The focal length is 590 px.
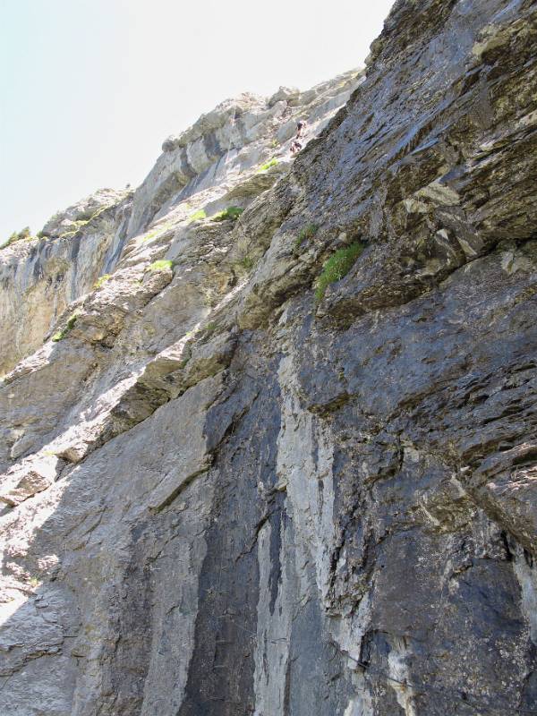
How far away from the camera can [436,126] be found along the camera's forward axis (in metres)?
8.50

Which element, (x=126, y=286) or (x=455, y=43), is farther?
(x=126, y=286)

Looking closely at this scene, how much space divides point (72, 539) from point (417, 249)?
872cm

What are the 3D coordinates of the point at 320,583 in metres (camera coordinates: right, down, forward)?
(0.69, 2.97, 7.73)

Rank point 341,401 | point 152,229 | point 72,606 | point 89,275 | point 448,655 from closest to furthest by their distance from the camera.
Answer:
point 448,655
point 341,401
point 72,606
point 152,229
point 89,275

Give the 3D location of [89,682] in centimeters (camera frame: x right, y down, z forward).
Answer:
(-292, 530, 960)

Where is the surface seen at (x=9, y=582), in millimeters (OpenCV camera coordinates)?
(-4966, 4297, 11258)

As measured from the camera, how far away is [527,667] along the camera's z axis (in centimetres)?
532

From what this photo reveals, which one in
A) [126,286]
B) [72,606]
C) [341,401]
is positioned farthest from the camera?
[126,286]

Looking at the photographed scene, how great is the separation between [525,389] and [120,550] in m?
7.90

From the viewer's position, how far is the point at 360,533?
7461mm

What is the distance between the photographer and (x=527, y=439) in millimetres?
5949

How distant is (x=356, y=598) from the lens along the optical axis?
7.11 metres

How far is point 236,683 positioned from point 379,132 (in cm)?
929

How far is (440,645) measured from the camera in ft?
19.8

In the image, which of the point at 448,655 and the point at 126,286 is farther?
the point at 126,286

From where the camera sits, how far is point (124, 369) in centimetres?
1602

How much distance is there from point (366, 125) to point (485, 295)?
5145 mm

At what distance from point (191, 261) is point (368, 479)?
10849mm

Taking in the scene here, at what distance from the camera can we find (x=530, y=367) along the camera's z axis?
21.0 feet

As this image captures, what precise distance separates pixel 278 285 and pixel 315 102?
54.3 feet

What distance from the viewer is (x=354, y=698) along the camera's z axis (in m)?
6.64
